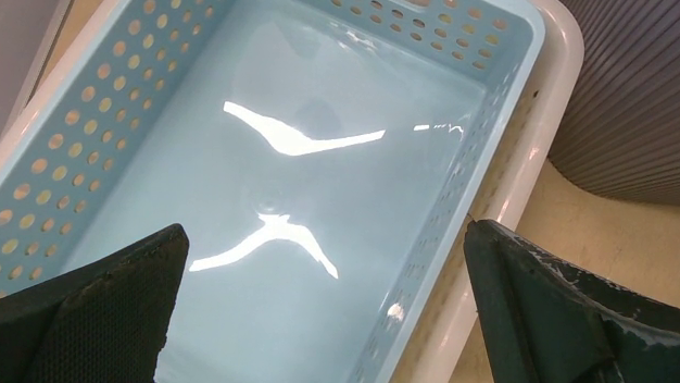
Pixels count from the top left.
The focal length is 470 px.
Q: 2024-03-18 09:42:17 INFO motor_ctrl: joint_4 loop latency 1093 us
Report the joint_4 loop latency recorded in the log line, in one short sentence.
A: The joint_4 loop latency was 1093 us.
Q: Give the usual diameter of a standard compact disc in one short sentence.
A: A standard compact disc is 12 centimetres in diameter.
Q: The white tray at pixel column 557, row 95 is on the left or the right of the end effector?
A: Right
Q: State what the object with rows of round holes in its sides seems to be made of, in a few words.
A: Smooth, shiny plastic
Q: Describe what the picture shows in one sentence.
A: Two dark gripper fingers reach in over an empty light blue basket that sits within a larger whitish container, with a dark ribbed object at the upper right.
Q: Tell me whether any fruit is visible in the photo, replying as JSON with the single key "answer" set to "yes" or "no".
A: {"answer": "no"}
